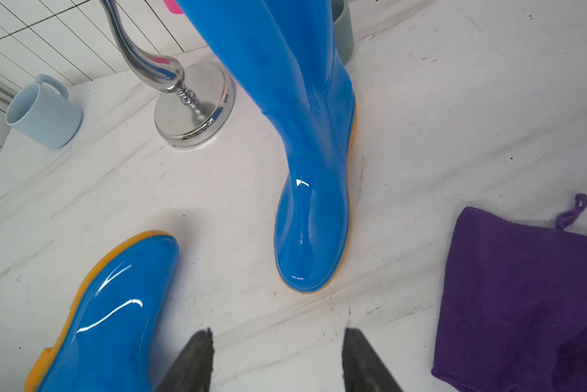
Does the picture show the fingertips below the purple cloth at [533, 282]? Yes
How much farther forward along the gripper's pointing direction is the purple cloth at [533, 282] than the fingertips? 11.2 cm
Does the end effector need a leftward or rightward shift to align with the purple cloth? Right
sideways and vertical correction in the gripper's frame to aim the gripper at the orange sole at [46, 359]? 26.6 cm left, 23.5 cm down
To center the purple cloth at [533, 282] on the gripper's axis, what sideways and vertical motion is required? 20.2 cm right, 8.4 cm down
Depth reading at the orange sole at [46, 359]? 33.7 cm
